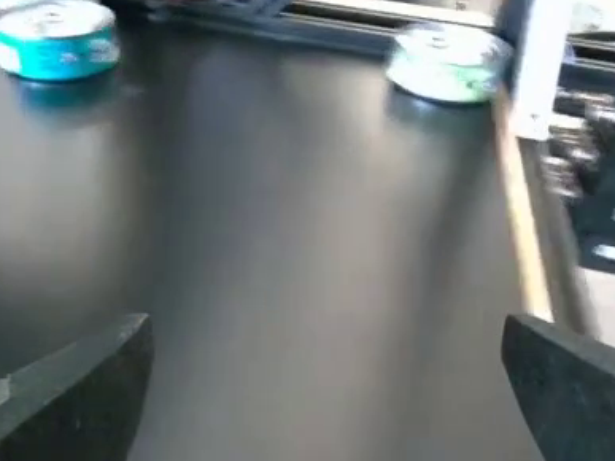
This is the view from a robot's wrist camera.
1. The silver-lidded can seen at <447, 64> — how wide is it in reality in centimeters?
about 8.4 cm
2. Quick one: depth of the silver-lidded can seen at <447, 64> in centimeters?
about 37.3 cm
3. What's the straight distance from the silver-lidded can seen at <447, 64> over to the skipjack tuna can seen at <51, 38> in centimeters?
about 28.2 cm
